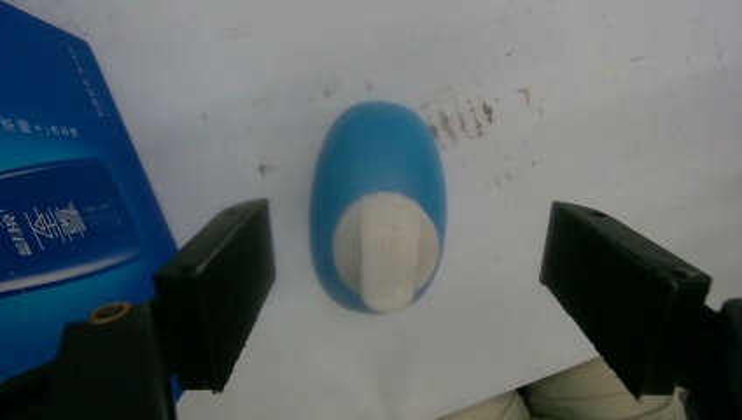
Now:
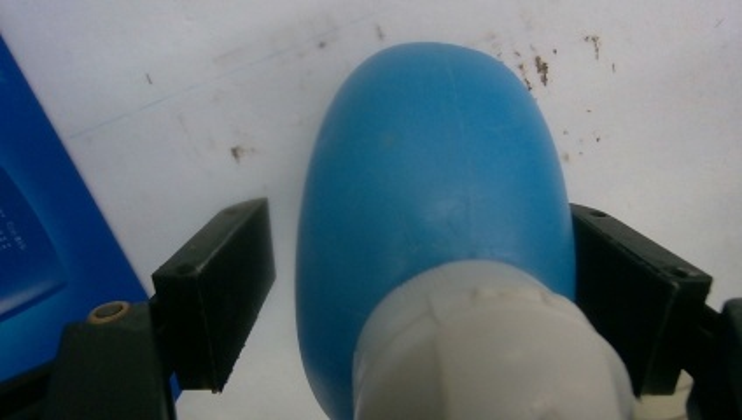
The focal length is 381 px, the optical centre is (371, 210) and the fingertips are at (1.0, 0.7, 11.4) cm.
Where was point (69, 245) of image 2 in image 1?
[143, 230]
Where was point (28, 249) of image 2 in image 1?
[123, 227]
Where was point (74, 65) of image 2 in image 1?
[153, 106]
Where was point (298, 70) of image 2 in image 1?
[309, 111]
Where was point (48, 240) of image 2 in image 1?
[132, 224]
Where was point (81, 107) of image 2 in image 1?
[155, 135]
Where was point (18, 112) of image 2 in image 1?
[116, 137]
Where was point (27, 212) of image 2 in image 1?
[122, 203]
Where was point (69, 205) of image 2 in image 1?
[143, 202]
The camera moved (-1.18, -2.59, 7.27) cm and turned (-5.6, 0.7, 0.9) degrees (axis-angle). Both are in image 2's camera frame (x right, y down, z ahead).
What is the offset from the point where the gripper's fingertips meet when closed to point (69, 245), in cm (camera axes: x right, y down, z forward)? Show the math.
Match in image 1: (143, 230)
Lens distortion: small
Corrected for the turn = (143, 230) rotated by (5.6, -0.7, -0.9) degrees = (137, 196)
Parallax in x = 137 − 69 = 68 px
Pixels from centre = 137 − 371 = -234 px
Depth = (focal length × move right − pixels from centre × move ahead) ÷ parallax = (381 × (-1.18) − (-234) × 7.27) ÷ 68 = (-449.58 − (-1701.18)) ÷ 68 = 1251.6 ÷ 68 = 18.4 cm
Right of the camera ≈ -14.8 cm
Down from the camera ≈ 1.7 cm
From the fingertips = (right, down, depth) − fingertips = (-14.8, 1.7, 18.4) − (1.0, 0.7, 11.4) = (-15.8, 1.0, 7.0) cm
If I closed now, would that point be between the fingertips? no
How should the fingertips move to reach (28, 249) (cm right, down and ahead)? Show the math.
Match in image 1: (123, 227)
Lens distortion: small
Corrected for the turn = (123, 227) rotated by (5.6, -0.7, -0.9) degrees = (116, 194)
Parallax in x = 116 − 28 = 88 px
Pixels from centre = 116 − 371 = -255 px
Depth = (focal length × move right − pixels from centre × move ahead) ÷ parallax = (381 × (-1.18) − (-255) × 7.27) ÷ 88 = (-449.58 − (-1853.85)) ÷ 88 = 1404.27 ÷ 88 = 16.0 cm
Right of the camera ≈ -14.6 cm
Down from the camera ≈ 1.6 cm
From the fingertips = (right, down, depth) − fingertips = (-14.6, 1.6, 16.0) − (1.0, 0.7, 11.4) = (-15.6, 0.9, 4.6) cm
If I closed now, would that point be between the fingertips? no
